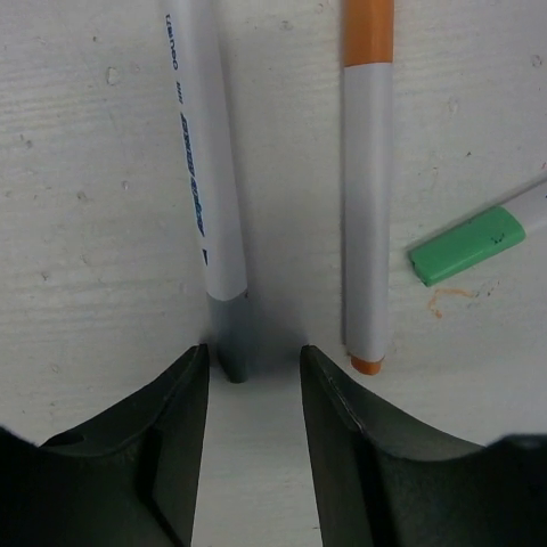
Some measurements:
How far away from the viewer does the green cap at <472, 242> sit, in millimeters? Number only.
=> 134
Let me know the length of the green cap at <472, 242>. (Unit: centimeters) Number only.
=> 3.2
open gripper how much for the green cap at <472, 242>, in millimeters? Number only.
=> 12
